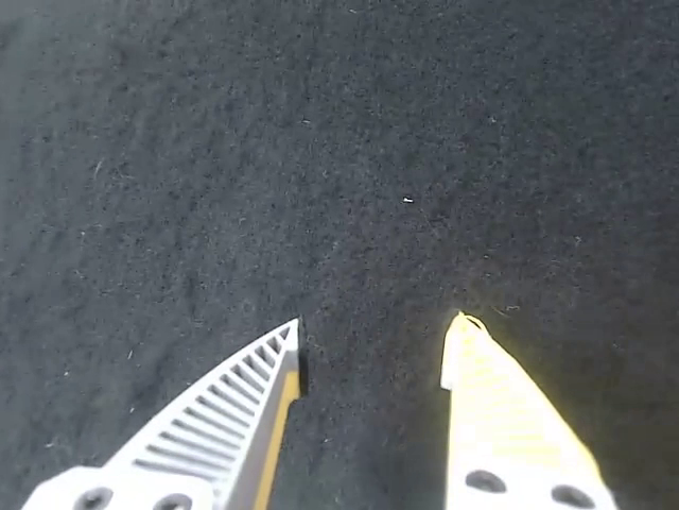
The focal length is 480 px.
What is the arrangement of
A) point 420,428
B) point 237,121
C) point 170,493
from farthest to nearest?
point 237,121 > point 420,428 > point 170,493

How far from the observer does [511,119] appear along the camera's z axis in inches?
6.99

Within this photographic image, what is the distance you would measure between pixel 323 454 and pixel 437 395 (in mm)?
40

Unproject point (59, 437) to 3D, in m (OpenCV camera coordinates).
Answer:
(-0.092, 0.064, 0.165)

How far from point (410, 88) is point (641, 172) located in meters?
0.09

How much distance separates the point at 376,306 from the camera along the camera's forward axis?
0.16m

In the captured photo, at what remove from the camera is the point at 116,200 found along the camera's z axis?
0.635 feet

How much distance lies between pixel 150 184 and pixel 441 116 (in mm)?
117

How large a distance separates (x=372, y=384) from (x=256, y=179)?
8.8 centimetres

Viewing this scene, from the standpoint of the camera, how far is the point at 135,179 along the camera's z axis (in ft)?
0.64

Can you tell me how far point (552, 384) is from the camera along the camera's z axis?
146 millimetres

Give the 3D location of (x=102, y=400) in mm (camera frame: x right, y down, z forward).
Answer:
(-78, 52, 167)

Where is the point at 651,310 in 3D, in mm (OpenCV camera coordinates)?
(100, 19, 149)

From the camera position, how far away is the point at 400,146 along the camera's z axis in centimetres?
18.1

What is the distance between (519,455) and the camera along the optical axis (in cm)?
8.2

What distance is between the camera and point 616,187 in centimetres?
16.3

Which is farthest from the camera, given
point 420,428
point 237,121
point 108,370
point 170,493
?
point 237,121

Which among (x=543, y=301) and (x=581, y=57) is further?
(x=581, y=57)

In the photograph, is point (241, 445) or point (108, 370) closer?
point (241, 445)

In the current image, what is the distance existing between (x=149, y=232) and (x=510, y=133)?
0.14m

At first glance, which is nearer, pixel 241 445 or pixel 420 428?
pixel 241 445

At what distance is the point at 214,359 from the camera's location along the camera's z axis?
164 mm

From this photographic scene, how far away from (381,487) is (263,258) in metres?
0.08
